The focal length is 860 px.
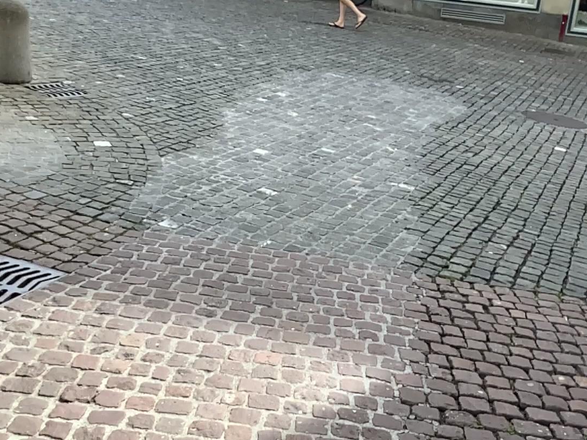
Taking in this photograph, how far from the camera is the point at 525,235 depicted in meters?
4.90

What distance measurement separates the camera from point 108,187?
15.8 feet

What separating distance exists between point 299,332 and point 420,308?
67 cm

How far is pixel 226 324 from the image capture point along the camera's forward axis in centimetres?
335

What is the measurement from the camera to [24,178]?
472 centimetres

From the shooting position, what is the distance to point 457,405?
2980 millimetres

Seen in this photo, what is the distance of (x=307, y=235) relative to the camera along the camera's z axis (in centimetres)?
451

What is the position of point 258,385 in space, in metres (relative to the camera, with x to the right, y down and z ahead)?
(-0.12, 0.56, 2.93)

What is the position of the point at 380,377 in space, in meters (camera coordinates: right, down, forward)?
(0.31, 0.57, 3.11)

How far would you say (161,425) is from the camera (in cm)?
260

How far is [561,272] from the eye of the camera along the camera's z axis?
4.48m

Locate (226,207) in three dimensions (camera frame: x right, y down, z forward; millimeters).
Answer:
(-375, -70, 4768)

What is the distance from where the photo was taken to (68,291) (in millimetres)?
3433
